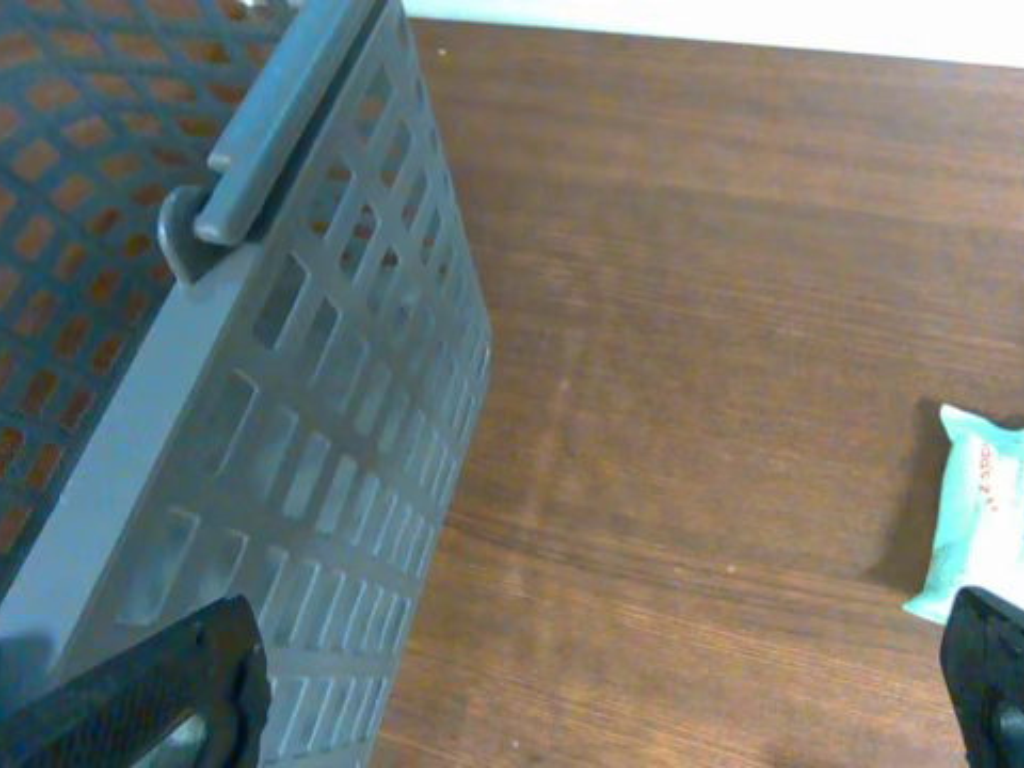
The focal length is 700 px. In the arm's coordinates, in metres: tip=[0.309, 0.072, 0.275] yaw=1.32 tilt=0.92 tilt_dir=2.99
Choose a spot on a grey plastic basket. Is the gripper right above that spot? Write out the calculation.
Grey plastic basket: at (267, 470)
Going straight down, the gripper lands at: (672, 701)
Offset right in the image ≈ -0.108 m
Offset up in the image ≈ 0.053 m
Image right, in the arm's axes = (cos(yaw), sin(yaw)) = (cos(1.32), sin(1.32)) = (0.248, 0.969)
Image up, in the arm's axes = (-sin(yaw), cos(yaw)) = (-0.969, 0.248)
Move = offset right · image right + offset up · image up = -0.108 · (0.248, 0.969) + 0.053 · (-0.969, 0.248) = (-0.078, -0.092) m
New position = tip + move = (0.309, 0.072) + (-0.078, -0.092) = (0.231, -0.020) m
Distance to move = √((-0.078)² + (-0.092)²) = 0.121 m
Lined up (within 0.02 m)? 0.121 ≥ 0.02, so no
